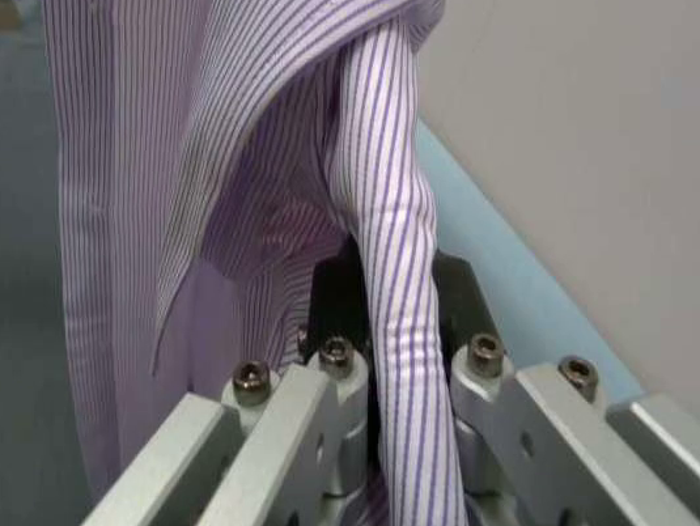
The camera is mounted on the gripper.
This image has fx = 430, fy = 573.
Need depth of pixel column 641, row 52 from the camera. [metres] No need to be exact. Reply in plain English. The range from the camera to pixel column 641, row 52 is 0.58 meters.
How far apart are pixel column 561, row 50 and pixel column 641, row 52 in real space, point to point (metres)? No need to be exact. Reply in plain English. The distance separating pixel column 561, row 50 and pixel column 641, row 52 is roughly 0.11 meters.
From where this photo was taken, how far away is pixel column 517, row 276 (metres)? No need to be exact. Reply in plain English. Seen from the camera, pixel column 517, row 276 lies at a depth of 0.70 meters.
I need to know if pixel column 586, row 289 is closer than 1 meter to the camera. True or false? True
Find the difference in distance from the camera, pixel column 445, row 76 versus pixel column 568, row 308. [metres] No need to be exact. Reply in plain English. Depth-wise, pixel column 445, row 76 exceeds pixel column 568, row 308 by 0.12 meters.
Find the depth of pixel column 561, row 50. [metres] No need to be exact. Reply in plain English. The depth of pixel column 561, row 50 is 0.65 meters.
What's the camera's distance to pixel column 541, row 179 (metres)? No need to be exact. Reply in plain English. The camera sees pixel column 541, row 179 at a depth of 0.70 meters.
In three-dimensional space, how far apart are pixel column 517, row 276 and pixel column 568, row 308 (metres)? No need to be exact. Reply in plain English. The distance separating pixel column 517, row 276 and pixel column 568, row 308 is roughly 0.09 meters.
